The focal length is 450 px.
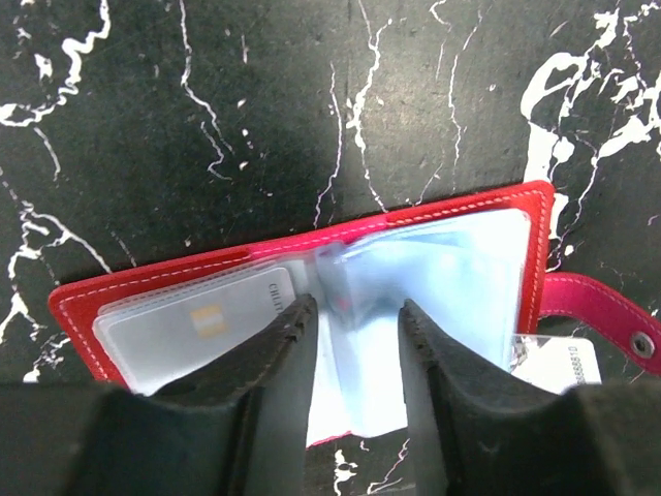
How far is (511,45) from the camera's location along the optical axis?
119 millimetres

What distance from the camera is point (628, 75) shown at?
0.129 m

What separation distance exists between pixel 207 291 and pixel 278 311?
23 mm

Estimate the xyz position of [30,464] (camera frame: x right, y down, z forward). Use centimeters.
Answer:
(-2.0, 1.5, 3.2)

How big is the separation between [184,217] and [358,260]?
5.3cm

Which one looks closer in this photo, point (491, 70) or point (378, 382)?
point (491, 70)

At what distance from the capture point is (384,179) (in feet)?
0.440

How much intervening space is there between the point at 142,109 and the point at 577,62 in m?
0.120

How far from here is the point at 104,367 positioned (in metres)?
0.152

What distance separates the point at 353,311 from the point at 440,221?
0.041m

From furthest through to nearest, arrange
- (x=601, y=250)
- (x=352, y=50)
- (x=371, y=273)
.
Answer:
1. (x=601, y=250)
2. (x=371, y=273)
3. (x=352, y=50)

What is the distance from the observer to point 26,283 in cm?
13.2

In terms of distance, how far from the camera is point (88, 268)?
5.24 inches

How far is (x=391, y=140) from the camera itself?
5.03 inches

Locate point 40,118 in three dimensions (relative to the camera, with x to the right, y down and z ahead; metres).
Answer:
(-0.068, -0.031, 0.110)

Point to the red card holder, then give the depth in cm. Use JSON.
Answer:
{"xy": [491, 212], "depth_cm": 14.2}

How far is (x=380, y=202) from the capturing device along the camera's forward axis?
13.8 centimetres

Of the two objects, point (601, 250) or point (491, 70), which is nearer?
point (491, 70)
